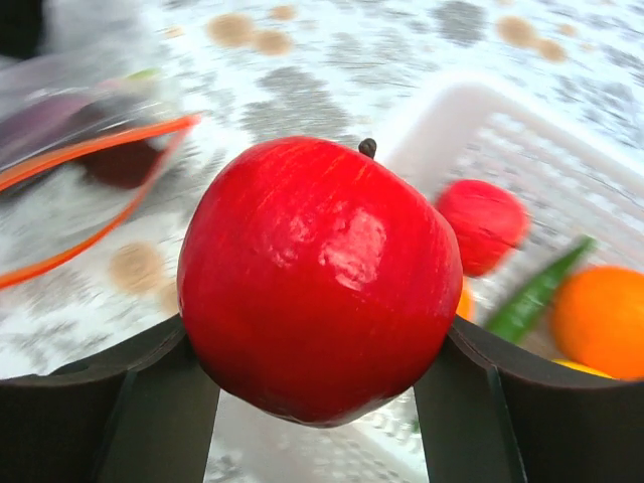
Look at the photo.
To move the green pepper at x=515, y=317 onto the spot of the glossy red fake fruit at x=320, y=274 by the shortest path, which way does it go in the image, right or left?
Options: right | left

left

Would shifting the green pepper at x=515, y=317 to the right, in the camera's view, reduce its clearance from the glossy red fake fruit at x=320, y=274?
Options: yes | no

no

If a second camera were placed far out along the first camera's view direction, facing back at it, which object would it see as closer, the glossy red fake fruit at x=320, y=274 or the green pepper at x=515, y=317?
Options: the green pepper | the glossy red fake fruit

the green pepper

